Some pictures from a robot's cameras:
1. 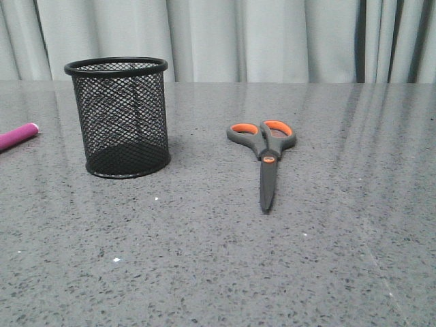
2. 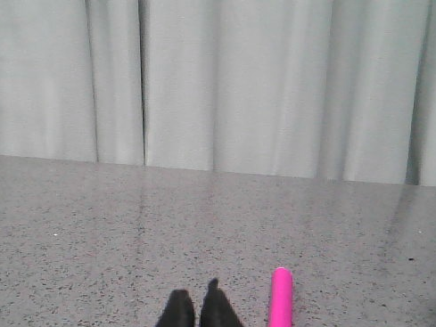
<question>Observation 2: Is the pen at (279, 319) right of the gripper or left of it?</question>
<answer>Right</answer>
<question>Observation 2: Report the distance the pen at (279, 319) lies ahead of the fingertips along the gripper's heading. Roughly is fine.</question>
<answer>14 cm</answer>
